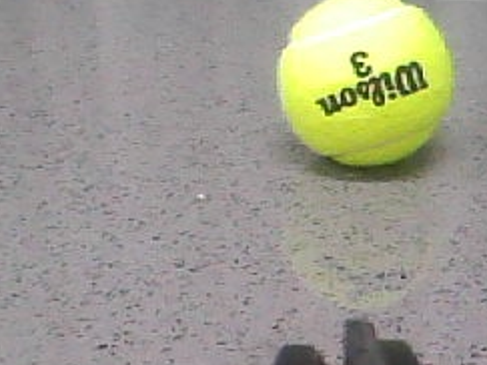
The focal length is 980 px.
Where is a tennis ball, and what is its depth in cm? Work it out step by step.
Location: (365, 63)
Edge pixels: (329, 158), (401, 1)
Size in pixels = sqrt((401 - 329)^2 + (158 - 1)^2) = 173 px
True size ≈ 6.5 cm
Distance = focal length * true size / size in pixels = 980 * 6.5 / 173 = 36.8 cm
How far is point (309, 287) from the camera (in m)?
0.31
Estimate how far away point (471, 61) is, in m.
0.53
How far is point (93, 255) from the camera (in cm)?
32.5
